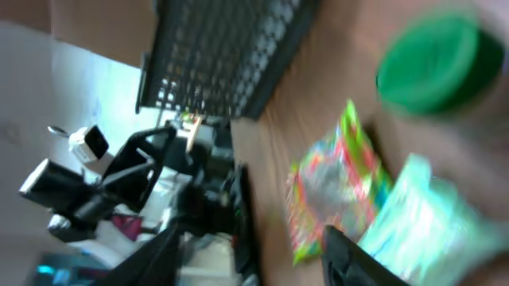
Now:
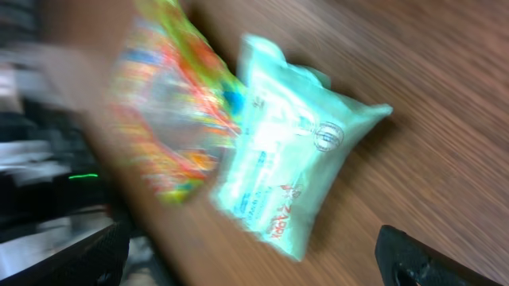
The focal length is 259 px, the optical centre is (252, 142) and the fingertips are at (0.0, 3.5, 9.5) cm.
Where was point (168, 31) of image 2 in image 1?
[345, 137]
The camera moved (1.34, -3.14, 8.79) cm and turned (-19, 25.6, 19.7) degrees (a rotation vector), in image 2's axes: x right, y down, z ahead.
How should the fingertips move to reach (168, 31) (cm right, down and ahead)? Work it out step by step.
Same point in image 1: (345, 137)
Lens distortion: small
Without the rotation = (345, 137) rotated by (19, -25.6, -19.7) degrees = (206, 38)
Parallax in x = 206 - 168 = 38 px
Pixels from centre = 206 - 252 = -46 px
Depth = (focal length * move right - pixels from centre * move ahead) / parallax = (259 * 1.34 - (-46) * 8.79) / 38 = (347.06 - (-404.34)) / 38 = 751.4 / 38 = 19.8 cm
Right of the camera = (x - centre x) * depth / focal length = (168 - 252) * 19.8 / 259 = -6.4 cm
Down from the camera = (y - centre y) * depth / focal length = (31 - 142) * 19.8 / 259 = -8.5 cm
From the fingertips = (right, down, depth) - fingertips = (-6.4, -8.5, 19.8) - (0.0, 3.5, 9.5) = (-6.4, -12.0, 10.3) cm
Between the fingers? no
